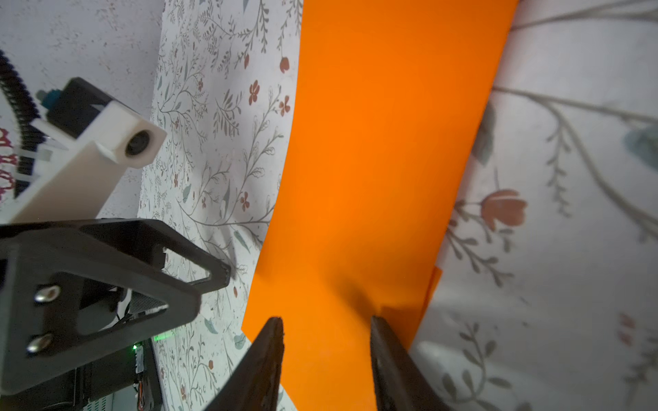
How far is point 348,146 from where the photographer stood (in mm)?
109

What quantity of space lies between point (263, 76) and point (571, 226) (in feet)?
0.596

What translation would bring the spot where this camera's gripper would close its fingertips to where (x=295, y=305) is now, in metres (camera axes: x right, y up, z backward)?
(-0.017, -0.006, -0.036)

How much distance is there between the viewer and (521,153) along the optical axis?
2.69 inches

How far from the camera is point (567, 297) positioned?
6.1cm

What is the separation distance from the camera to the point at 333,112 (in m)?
0.116

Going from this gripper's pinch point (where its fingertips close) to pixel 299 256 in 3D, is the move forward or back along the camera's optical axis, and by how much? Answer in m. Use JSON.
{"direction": "forward", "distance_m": 0.036}

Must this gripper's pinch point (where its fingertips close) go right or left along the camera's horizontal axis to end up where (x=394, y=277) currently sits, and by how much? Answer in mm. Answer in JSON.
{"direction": "right", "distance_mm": 28}

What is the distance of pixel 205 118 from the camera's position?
24.7 centimetres

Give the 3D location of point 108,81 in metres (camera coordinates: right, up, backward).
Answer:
(-0.426, 0.215, -0.445)

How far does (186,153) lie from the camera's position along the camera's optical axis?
0.935ft

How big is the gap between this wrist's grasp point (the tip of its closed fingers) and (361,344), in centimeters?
1.9

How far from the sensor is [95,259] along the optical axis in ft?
0.358

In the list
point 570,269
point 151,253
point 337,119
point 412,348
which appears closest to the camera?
point 570,269

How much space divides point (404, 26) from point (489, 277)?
9.2 cm

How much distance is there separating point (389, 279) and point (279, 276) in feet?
0.245

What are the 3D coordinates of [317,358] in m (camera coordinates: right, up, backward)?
(-0.005, -0.076, -0.117)

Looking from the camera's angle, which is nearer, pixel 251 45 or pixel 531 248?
pixel 531 248

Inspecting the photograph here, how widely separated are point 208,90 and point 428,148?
9.58 inches

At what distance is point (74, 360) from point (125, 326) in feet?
0.069

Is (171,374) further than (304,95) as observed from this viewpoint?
Yes

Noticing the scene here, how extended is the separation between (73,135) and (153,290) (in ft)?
0.307

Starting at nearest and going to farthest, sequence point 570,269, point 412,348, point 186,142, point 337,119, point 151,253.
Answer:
point 570,269
point 412,348
point 337,119
point 151,253
point 186,142

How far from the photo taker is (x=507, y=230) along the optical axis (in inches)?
2.75

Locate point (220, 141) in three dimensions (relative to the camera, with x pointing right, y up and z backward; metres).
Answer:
(-0.101, 0.052, -0.217)

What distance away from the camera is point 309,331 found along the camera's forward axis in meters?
0.122
